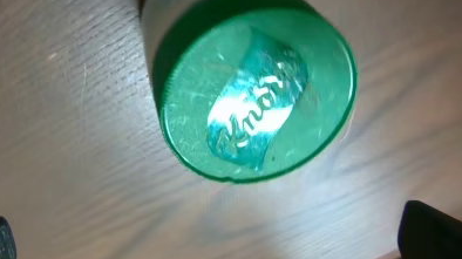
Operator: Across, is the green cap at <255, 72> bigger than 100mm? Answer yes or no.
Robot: No.
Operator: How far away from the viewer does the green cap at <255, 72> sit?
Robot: 121mm.
